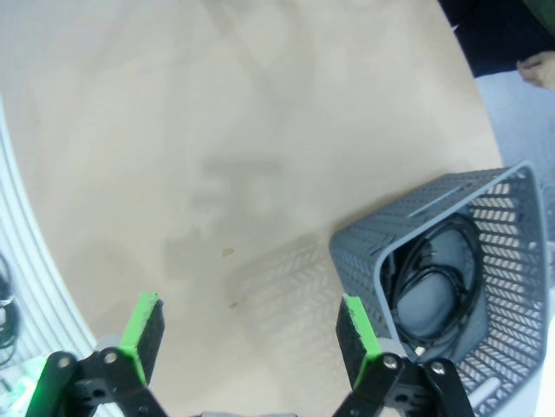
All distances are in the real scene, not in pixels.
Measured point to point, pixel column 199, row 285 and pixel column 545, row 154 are 2.207 m apart.
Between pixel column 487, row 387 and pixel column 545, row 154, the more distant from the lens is pixel column 545, row 154.
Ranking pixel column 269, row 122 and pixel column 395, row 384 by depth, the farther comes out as pixel column 269, row 122.
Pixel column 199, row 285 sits 0.320 m from the camera.
